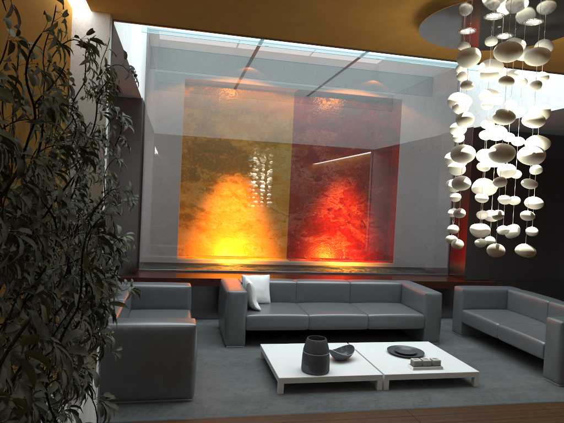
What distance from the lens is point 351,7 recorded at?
314cm

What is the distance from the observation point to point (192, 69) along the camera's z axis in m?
7.16

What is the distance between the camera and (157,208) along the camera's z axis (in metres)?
7.13

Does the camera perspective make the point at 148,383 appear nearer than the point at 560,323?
Yes

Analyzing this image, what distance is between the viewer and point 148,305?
571cm

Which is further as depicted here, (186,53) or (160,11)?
(186,53)

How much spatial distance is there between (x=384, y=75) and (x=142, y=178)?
4.08 m

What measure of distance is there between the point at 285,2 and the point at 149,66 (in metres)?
4.44

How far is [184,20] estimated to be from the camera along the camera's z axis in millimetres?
3503

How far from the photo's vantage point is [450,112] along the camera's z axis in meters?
8.05

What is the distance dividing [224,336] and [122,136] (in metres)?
3.07

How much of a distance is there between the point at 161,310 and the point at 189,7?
3.56 m

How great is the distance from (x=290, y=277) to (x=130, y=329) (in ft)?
11.2

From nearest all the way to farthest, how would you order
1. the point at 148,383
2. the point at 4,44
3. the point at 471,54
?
the point at 4,44
the point at 471,54
the point at 148,383

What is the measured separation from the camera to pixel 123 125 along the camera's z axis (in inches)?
257

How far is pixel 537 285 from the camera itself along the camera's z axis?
7981 millimetres

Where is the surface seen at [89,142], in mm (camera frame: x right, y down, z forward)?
(-1050, -374, 2663)

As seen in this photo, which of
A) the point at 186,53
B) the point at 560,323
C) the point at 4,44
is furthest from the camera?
the point at 186,53

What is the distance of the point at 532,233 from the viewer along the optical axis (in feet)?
10.2

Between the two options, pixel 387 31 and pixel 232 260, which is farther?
pixel 232 260

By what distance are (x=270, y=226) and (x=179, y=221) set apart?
1367mm

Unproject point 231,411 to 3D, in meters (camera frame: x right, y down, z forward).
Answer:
(-0.41, 1.63, 3.99)

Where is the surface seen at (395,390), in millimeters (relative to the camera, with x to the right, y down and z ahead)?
(1065, 1688, 4598)
